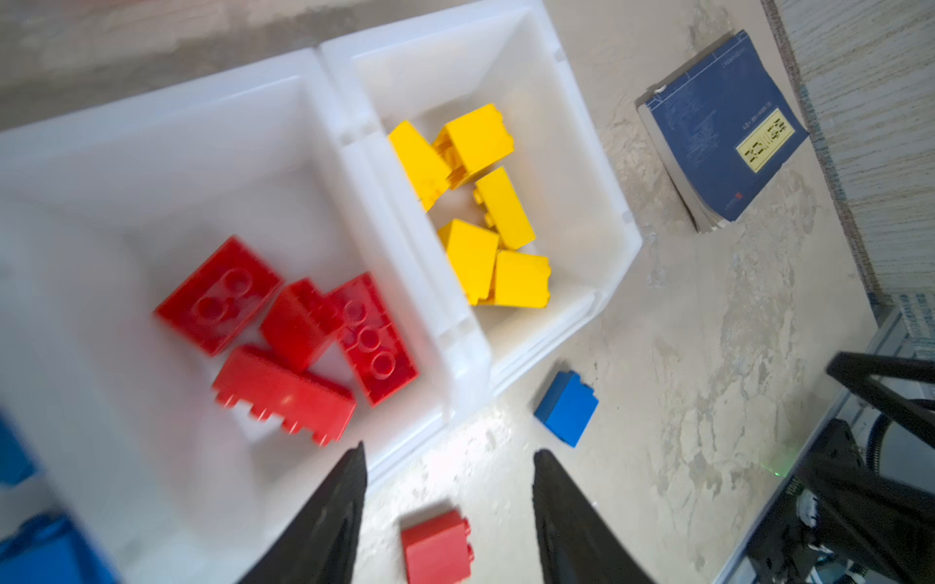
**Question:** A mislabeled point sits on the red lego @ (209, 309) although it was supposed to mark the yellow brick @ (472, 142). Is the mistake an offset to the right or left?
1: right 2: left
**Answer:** 2

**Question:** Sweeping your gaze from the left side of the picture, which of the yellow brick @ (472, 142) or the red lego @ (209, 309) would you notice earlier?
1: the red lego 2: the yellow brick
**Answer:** 1

